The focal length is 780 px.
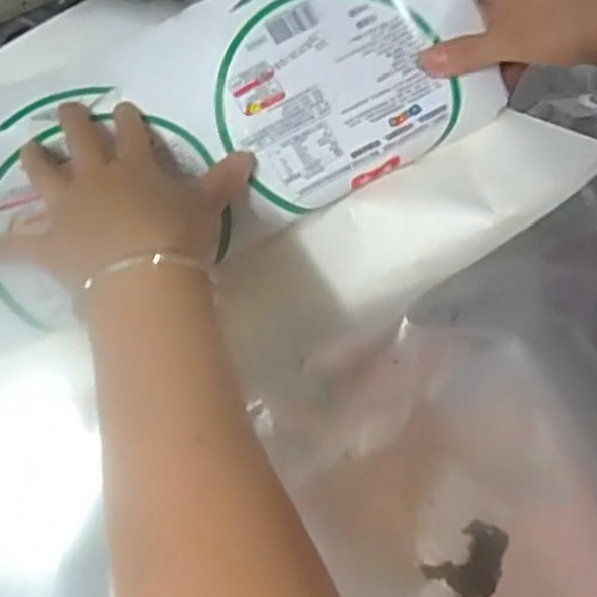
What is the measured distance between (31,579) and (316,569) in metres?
0.22

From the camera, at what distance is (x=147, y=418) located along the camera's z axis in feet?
0.91

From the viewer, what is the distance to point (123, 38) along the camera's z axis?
48.7 cm

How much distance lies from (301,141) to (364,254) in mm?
76

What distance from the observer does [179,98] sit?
0.47m

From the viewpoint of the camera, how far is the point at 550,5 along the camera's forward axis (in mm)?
419

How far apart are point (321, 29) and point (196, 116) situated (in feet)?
0.31

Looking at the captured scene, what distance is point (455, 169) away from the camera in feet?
1.60

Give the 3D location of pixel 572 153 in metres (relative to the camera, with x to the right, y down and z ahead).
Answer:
(0.156, -0.086, 0.457)

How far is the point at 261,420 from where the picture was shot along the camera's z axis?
0.44 m

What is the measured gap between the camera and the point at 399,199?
0.48 m

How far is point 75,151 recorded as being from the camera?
0.46 m

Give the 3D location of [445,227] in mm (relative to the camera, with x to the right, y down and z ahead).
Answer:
(85, -44, 466)

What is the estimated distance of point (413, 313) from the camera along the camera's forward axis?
45.0 centimetres

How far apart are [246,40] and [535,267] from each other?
0.731 feet

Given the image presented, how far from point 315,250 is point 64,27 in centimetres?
23.1

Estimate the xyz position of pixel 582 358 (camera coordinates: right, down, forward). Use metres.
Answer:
(0.166, 0.032, 0.491)
